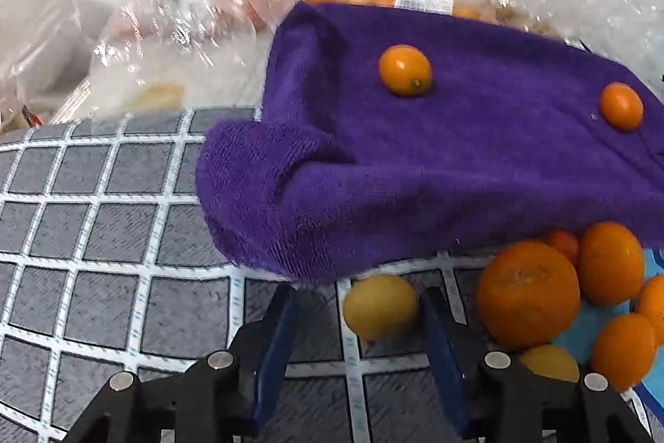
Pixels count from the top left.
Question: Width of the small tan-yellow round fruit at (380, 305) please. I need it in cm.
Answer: 2.5 centimetres.

